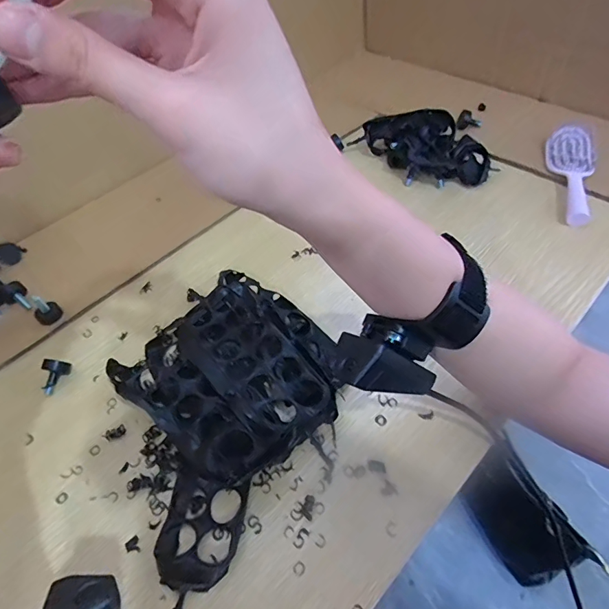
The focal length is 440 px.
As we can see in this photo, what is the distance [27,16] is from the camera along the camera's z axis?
0.454 feet

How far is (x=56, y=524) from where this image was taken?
1.112ft

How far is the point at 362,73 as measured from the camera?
869 millimetres

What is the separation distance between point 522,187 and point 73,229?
0.57 metres

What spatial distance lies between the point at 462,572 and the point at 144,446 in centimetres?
84.7

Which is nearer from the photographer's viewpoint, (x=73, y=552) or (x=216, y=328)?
(x=73, y=552)

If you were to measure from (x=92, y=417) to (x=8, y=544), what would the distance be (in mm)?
109

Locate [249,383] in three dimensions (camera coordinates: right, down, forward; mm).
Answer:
(-46, 67, 367)

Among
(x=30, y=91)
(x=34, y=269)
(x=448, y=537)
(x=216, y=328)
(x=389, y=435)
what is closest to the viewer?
(x=30, y=91)

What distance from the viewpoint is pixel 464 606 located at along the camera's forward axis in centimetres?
88.7

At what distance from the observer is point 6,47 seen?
140mm

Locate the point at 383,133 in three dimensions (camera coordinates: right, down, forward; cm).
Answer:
(11.1, -24.2, 61.7)

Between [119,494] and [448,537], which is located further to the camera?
[448,537]

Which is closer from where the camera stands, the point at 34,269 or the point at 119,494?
the point at 119,494

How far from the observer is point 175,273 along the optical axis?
51.1cm

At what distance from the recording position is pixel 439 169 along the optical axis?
0.56 metres

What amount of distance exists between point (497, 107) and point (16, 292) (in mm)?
709

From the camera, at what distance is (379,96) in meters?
0.86

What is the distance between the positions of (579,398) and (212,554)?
0.28m

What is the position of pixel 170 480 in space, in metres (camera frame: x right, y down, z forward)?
(-0.108, 0.143, 0.353)

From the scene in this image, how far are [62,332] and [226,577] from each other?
305mm

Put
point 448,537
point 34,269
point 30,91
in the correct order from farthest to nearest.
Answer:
point 448,537 > point 34,269 > point 30,91

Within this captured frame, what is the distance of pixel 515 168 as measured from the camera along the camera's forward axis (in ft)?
1.86
